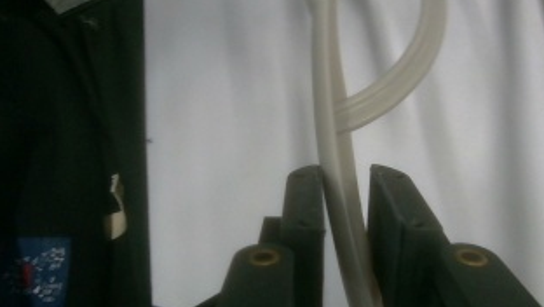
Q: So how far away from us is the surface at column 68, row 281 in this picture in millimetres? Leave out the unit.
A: 267
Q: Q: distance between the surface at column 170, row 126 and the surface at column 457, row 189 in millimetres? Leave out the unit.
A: 153
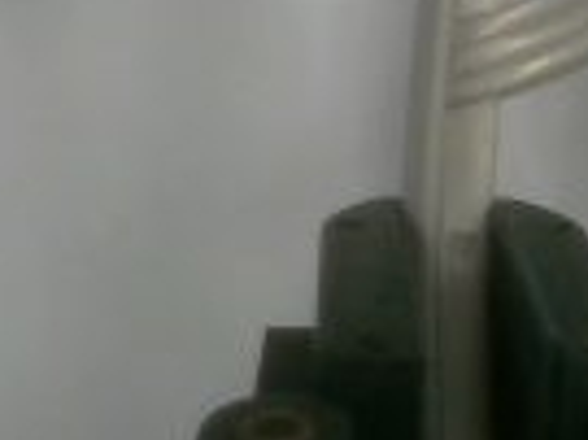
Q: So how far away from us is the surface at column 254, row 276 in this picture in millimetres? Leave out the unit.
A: 139
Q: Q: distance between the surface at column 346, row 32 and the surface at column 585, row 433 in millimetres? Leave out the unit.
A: 86
